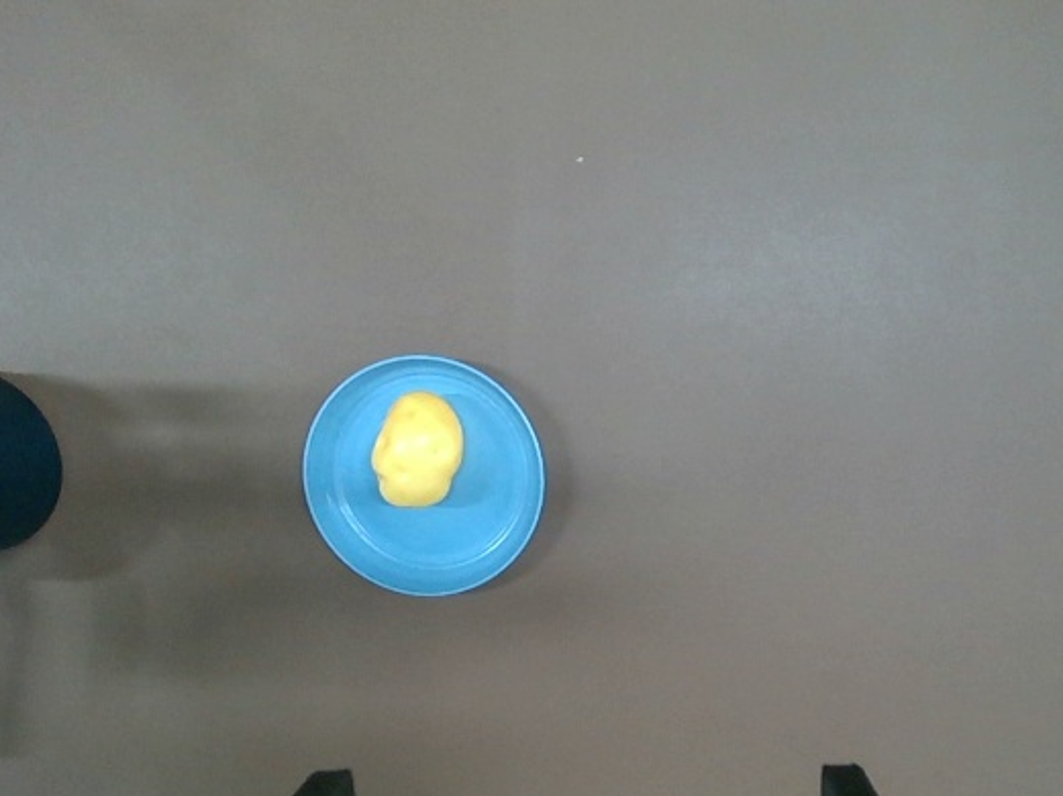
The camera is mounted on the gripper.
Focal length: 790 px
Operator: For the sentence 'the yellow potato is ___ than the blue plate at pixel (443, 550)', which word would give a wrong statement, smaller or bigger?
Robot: Bigger.
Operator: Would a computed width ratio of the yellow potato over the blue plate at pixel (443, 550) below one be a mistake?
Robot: No.
